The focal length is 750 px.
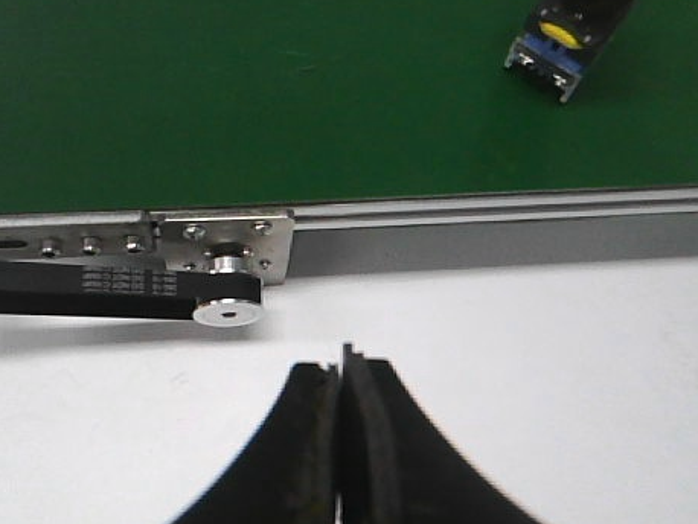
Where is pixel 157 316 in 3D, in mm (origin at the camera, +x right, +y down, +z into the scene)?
(-75, 21, 294)

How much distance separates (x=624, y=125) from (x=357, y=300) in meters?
0.134

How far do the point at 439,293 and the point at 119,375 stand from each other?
5.67 inches

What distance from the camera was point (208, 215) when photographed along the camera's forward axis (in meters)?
0.269

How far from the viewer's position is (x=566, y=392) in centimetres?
33.0

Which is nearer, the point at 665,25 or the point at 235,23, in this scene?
the point at 235,23

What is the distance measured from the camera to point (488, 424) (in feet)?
1.051

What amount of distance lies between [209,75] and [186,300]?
8.9 centimetres

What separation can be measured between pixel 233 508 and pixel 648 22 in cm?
31.6

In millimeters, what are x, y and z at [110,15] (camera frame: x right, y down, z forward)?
(-96, -99, 298)

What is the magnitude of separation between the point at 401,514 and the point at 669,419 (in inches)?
11.44

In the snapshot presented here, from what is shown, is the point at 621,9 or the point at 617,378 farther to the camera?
the point at 617,378

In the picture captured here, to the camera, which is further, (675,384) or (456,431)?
(675,384)

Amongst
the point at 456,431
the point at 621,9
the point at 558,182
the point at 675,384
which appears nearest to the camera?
the point at 621,9

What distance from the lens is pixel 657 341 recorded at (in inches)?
13.58

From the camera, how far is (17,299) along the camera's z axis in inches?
10.52

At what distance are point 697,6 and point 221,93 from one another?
21.5 cm

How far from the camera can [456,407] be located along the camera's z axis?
0.322 m

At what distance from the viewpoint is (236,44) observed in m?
0.300

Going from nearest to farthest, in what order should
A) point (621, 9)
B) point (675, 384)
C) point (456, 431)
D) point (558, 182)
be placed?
point (621, 9)
point (558, 182)
point (456, 431)
point (675, 384)

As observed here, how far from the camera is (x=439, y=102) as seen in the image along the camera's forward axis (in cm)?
29.9

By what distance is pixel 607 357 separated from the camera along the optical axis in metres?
0.339

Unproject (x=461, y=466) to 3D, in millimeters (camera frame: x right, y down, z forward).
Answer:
(13, 23, 87)
